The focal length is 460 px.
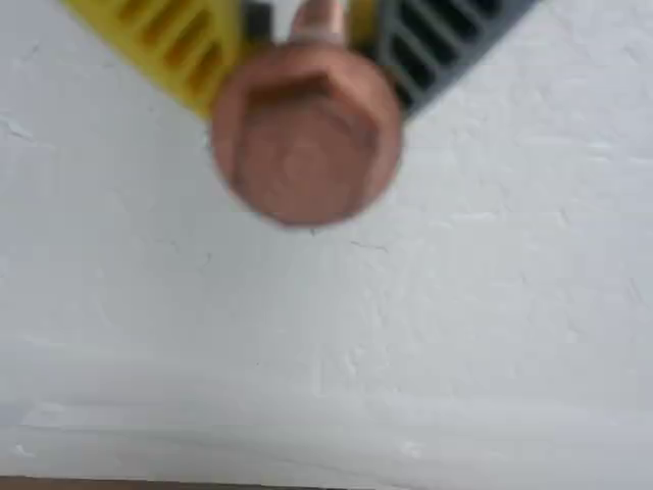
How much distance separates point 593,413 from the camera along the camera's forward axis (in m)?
0.20

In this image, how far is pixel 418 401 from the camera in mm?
212

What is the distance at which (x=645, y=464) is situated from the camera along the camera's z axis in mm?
191

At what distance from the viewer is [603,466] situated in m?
0.19

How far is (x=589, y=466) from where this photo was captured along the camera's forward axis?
0.19 meters

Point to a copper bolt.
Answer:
(307, 138)
